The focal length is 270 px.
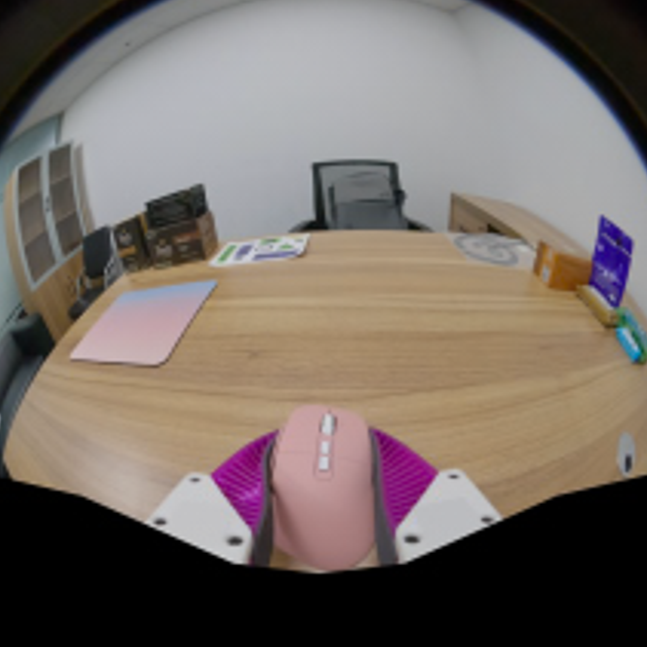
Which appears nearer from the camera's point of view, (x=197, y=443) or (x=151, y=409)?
(x=197, y=443)

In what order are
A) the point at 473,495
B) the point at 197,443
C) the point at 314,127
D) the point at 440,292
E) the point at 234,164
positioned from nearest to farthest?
the point at 473,495 < the point at 197,443 < the point at 440,292 < the point at 314,127 < the point at 234,164

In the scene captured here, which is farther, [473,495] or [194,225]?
[194,225]

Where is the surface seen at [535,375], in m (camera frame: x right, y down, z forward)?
(0.235, 0.056, 0.222)

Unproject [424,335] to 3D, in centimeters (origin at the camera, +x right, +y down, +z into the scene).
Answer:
(11.6, 1.3, 29.3)

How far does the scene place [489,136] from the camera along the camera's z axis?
3.803ft

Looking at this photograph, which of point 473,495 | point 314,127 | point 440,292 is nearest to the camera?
point 473,495

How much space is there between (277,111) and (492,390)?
1.765 m

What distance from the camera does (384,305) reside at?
0.348 metres

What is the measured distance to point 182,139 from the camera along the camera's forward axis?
4.298 ft

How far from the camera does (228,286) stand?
0.430 metres

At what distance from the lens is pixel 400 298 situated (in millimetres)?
358

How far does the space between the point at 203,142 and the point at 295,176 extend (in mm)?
701

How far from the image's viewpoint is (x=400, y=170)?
143.2 cm

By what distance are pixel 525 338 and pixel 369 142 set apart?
1554 millimetres

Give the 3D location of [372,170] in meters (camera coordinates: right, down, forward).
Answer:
(0.245, -0.761, 1.159)

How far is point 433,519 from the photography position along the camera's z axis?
63mm

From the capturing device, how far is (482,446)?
175 millimetres

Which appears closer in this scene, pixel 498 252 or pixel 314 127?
pixel 498 252

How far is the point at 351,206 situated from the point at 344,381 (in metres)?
1.013

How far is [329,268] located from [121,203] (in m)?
2.205

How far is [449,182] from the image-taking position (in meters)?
1.431

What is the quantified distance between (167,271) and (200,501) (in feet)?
1.925
